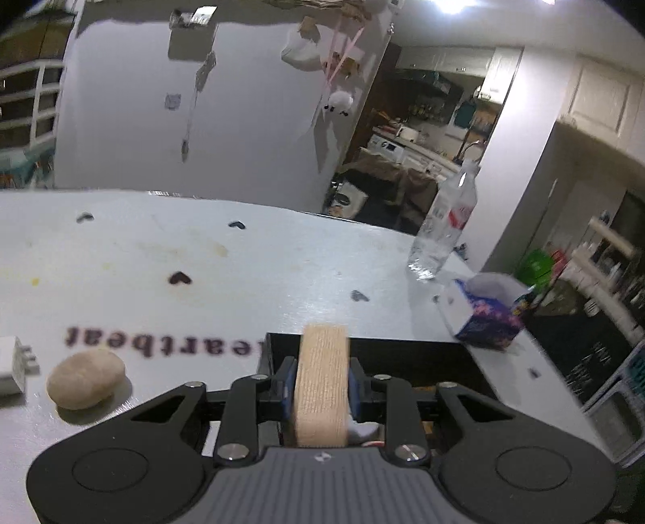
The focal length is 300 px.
Input: how far away is point column 452, row 152 from the camera in this shot
Output: about 233.3 cm
Input: Depth reading at point column 457, row 161?
Output: about 181.5 cm
Input: Would you say point column 356, row 146 sits under 50 cm away from the camera?
Output: no
Input: Give me the direct distance from point column 457, row 161 to point column 573, row 294.
Output: about 121.1 cm
Input: How much farther from the camera is point column 548, row 113 than point column 346, row 278?
Output: about 63.9 cm
